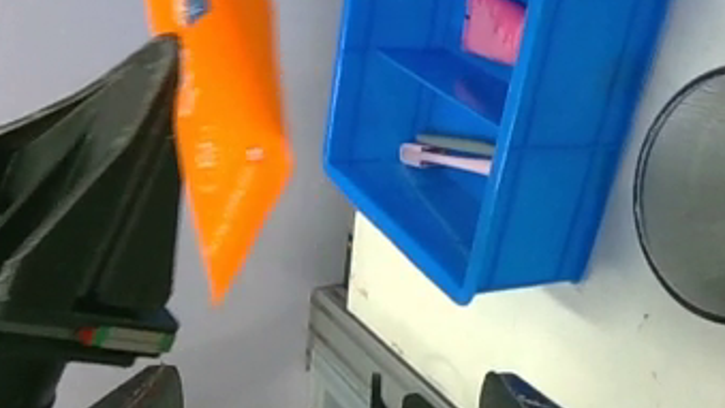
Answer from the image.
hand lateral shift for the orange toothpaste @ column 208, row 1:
left: 2.8 centimetres
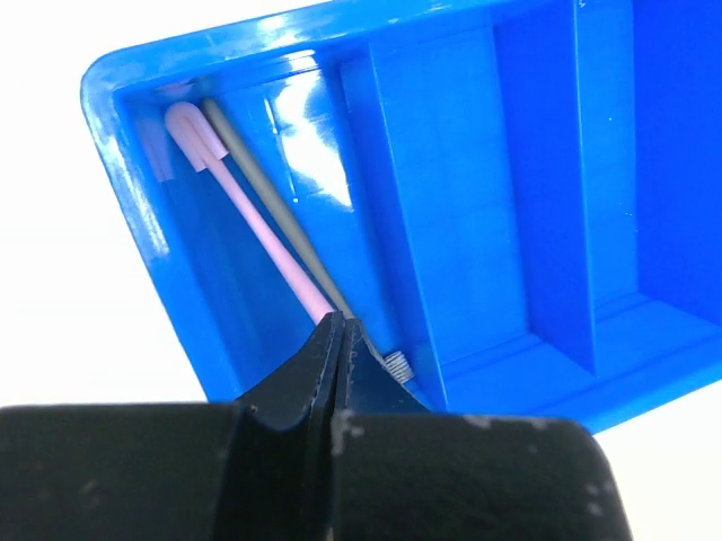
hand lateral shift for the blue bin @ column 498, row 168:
right: 7.9 centimetres
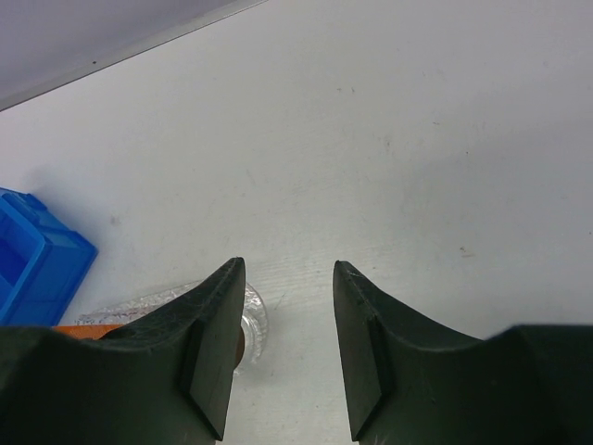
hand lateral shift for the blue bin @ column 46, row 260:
left: 30.5 centimetres
